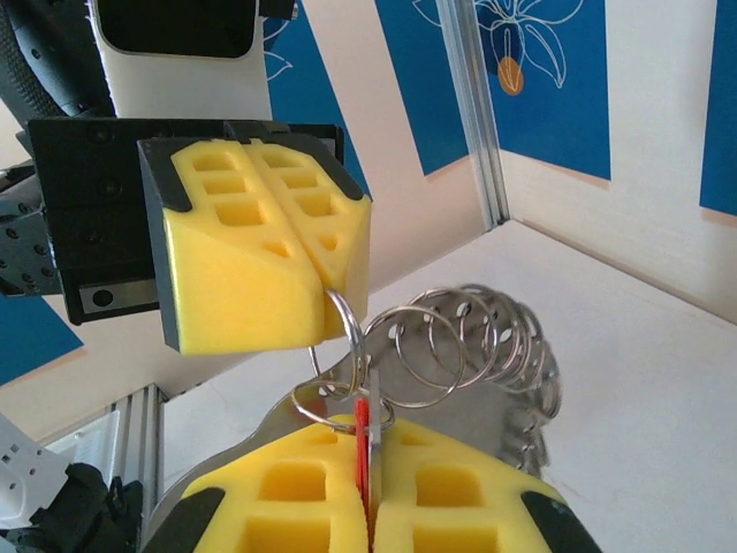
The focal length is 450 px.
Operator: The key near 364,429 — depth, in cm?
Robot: Depth: 7.3cm.
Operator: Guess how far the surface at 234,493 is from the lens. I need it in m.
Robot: It's about 0.063m away.
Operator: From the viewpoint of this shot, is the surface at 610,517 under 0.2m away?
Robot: No
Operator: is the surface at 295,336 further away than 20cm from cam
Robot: No
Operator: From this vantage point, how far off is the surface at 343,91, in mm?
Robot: Estimated at 718mm.
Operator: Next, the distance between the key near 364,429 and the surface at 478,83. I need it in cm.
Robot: 80.3cm or so.
